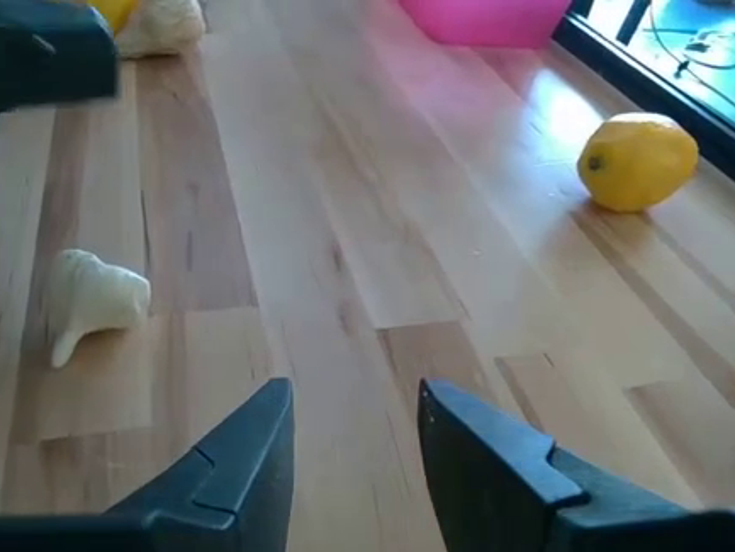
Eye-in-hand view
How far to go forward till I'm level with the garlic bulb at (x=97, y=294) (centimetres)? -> 8.1 centimetres
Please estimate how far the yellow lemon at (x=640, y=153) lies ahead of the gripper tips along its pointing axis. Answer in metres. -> 0.191 metres
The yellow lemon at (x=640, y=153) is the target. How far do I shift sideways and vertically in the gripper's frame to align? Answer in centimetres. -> right 15.3 centimetres; up 3.2 centimetres
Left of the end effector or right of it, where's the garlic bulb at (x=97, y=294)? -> left
